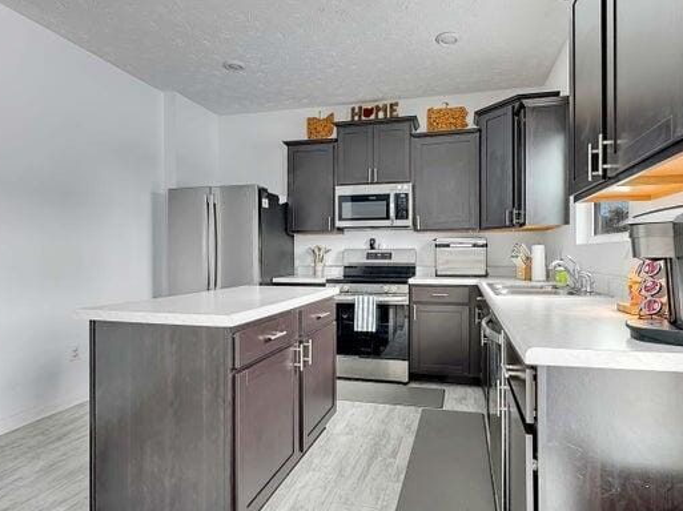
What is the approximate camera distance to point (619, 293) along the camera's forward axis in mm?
2201

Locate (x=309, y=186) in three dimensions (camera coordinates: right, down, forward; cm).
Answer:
(-32, -70, 444)

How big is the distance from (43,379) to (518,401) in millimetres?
3293

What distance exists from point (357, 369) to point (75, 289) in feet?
7.75

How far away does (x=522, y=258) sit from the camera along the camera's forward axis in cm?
370

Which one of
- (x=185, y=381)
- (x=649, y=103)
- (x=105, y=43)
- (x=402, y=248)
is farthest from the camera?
(x=402, y=248)

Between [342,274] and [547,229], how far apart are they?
2.05 metres

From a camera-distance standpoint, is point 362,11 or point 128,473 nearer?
point 128,473

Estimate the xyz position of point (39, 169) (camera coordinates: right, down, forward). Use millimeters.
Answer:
(-2126, -603, 3169)

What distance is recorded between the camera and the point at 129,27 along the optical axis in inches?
124

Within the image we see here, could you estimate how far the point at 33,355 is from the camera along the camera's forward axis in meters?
3.09

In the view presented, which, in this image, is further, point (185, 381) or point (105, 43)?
point (105, 43)

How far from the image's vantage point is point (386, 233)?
14.9ft

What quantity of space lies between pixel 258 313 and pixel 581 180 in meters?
1.47

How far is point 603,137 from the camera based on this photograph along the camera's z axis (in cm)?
147

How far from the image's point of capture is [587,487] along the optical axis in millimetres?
1003

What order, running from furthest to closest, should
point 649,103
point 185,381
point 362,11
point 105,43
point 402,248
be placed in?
point 402,248 → point 105,43 → point 362,11 → point 185,381 → point 649,103

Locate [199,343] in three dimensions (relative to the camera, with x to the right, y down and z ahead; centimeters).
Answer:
(-52, 33, 161)

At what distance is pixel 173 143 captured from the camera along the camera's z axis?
4418 mm

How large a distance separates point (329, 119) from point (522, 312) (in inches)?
136

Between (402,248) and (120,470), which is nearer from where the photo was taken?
(120,470)

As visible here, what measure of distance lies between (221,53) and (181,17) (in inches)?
21.0

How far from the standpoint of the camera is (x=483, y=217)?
12.6 ft
